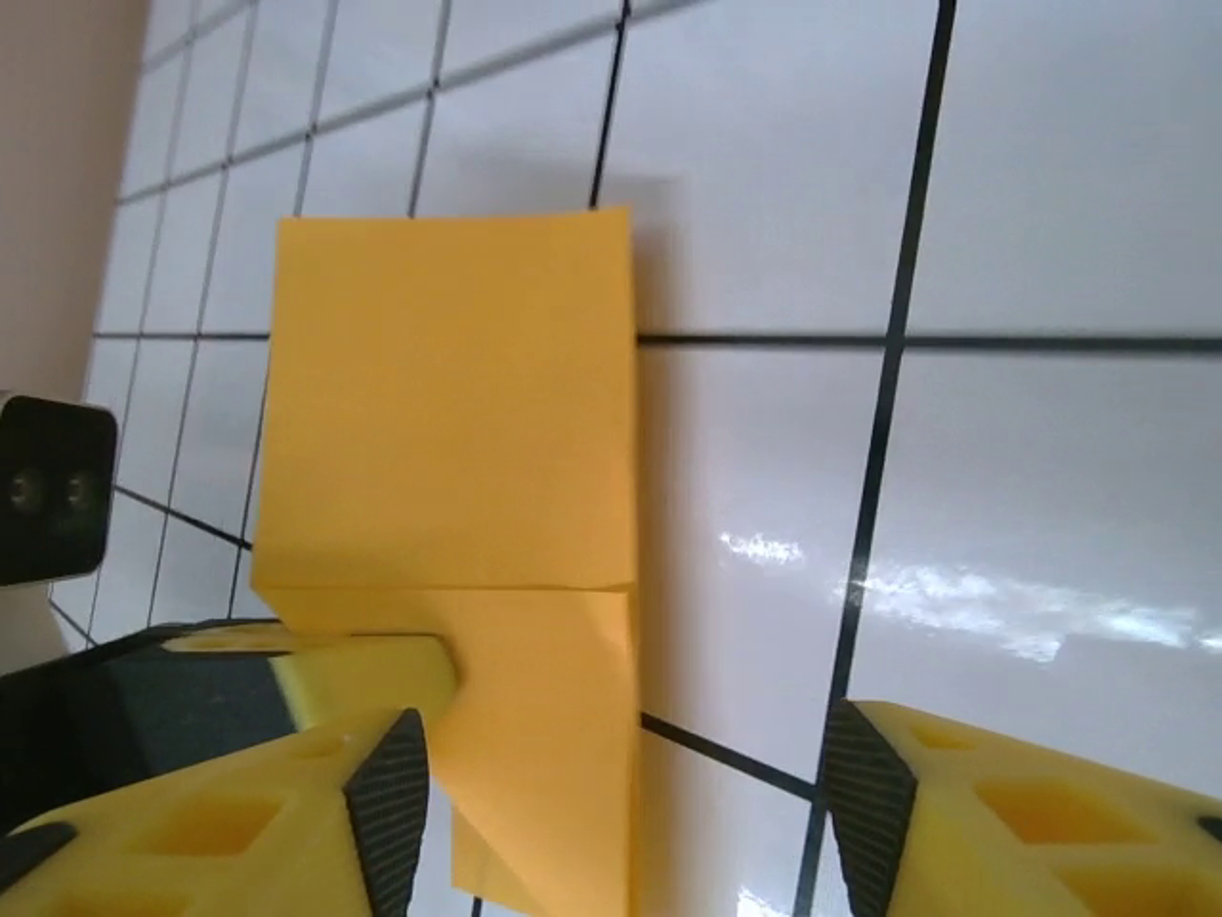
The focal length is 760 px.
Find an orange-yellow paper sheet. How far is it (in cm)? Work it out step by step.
Position in the image: (451, 421)
Opposite edges: (254, 565), (634, 563)
Size in pixels = √((634 - 254)² + (565 - 563)²) = 380 px
Physical size ≈ 9.5 cm
Depth = focal length × physical size / size in pixels = 760 × 9.5 / 380 = 19.0 cm
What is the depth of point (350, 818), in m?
0.071
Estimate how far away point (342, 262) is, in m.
0.197
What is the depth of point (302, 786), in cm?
7.0
